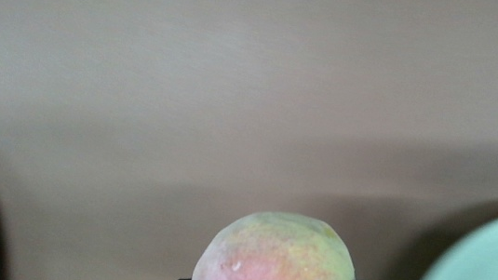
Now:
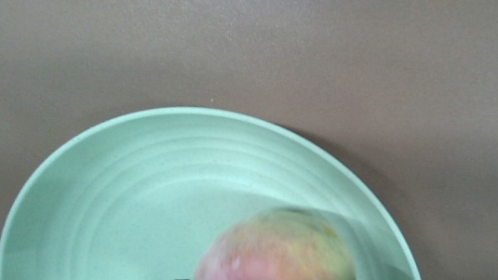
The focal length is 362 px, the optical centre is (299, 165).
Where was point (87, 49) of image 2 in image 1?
[440, 170]
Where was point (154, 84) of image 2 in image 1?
[492, 186]
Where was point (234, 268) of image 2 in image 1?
moved
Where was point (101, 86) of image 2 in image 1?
[451, 194]
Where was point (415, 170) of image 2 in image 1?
out of view
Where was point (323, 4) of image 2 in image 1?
out of view
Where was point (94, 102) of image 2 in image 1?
[445, 205]
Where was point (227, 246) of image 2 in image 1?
moved
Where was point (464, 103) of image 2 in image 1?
out of view
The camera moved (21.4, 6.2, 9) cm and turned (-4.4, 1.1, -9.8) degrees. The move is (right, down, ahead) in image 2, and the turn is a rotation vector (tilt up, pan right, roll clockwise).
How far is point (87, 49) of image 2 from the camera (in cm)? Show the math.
In image 1: (440, 170)
Lens distortion: small
Corrected for the turn = (440, 170) rotated by (4.4, -1.1, 9.8) degrees = (431, 166)
Parallax in x = 431 - 87 = 344 px
Pixels from centre = 431 - 299 = 132 px
Depth = (focal length * move right - pixels from centre * move ahead) / parallax = (362 * 21.4 - 132 * 9) / 344 = (7746.8 - 1188) / 344 = 6558.8 / 344 = 19.1 cm
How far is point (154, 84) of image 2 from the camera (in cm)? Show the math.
In image 1: (492, 186)
Lens distortion: small
Corrected for the turn = (492, 186) rotated by (4.4, -1.1, 9.8) degrees = (478, 190)
Parallax in x = 478 - 154 = 324 px
Pixels from centre = 478 - 299 = 179 px
Depth = (focal length * move right - pixels from centre * move ahead) / parallax = (362 * 21.4 - 179 * 9) / 324 = (7746.8 - 1611) / 324 = 6135.8 / 324 = 18.9 cm
